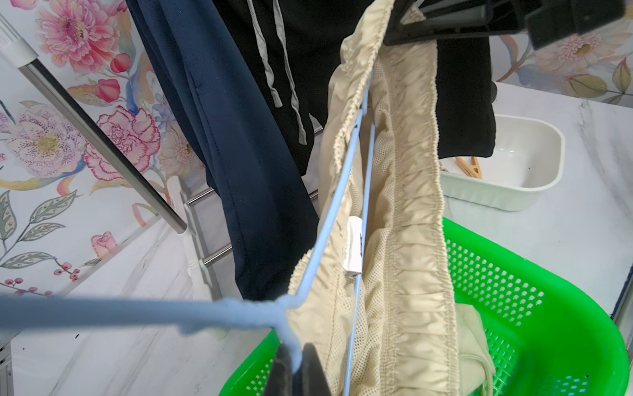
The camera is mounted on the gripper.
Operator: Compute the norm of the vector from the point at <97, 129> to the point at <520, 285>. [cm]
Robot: 54.3cm
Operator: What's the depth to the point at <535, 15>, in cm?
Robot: 13.5cm
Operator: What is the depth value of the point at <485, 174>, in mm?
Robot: 517mm
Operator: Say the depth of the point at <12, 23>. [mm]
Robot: 370mm
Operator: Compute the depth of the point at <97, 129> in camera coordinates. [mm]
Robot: 331mm
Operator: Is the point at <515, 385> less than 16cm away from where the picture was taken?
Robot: no
